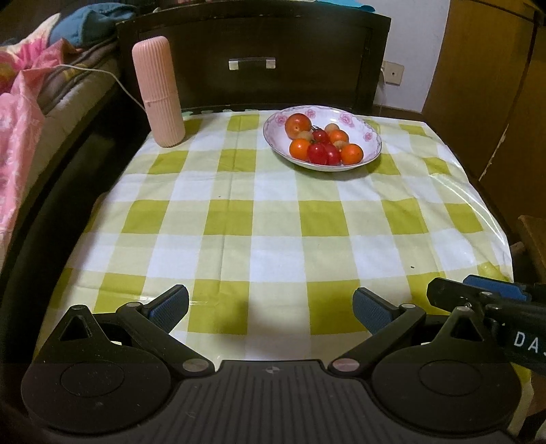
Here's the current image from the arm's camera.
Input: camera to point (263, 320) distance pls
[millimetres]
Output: 228
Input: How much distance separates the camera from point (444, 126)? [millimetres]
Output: 772
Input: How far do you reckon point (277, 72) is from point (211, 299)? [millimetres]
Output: 452
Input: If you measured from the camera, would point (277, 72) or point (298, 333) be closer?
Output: point (298, 333)
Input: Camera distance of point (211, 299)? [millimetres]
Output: 238
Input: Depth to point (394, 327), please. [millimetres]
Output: 77
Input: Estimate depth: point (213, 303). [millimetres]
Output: 236
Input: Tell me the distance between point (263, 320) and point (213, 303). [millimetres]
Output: 52
